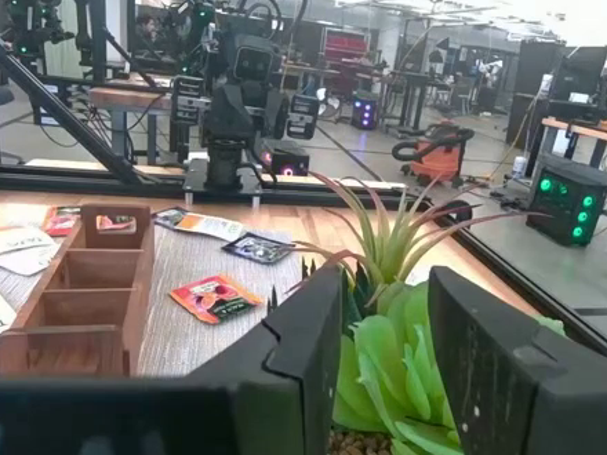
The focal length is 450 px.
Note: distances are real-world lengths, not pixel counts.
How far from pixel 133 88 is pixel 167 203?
38.36 inches

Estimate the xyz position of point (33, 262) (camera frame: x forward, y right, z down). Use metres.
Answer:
(0.484, -0.280, 0.036)

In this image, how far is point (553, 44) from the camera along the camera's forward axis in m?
3.86

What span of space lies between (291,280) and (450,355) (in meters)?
0.44

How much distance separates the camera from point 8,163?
28.70 inches

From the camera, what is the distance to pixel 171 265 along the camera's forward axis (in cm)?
52.2

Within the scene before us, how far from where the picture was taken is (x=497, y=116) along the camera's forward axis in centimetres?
464.8

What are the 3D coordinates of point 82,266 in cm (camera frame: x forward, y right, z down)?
(39.8, -19.0, 3.4)

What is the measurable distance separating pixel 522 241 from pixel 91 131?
3209mm

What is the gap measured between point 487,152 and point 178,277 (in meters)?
4.45

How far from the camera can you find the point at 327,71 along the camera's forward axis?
457.4 cm

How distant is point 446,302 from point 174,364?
322 mm

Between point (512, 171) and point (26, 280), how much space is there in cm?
426.9

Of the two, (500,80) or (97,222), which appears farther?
(500,80)

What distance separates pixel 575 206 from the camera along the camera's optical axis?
10.426 feet

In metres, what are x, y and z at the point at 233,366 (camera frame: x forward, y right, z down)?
(0.063, -0.010, 0.019)

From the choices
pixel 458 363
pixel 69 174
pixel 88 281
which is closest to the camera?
pixel 458 363

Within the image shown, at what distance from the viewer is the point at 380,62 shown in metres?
4.59

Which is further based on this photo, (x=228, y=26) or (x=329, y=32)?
(x=329, y=32)

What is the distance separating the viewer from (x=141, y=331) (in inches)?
15.07

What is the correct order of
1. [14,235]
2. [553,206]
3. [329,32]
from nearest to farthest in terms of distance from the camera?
1. [14,235]
2. [553,206]
3. [329,32]

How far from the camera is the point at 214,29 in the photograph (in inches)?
23.72

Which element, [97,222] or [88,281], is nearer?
[88,281]
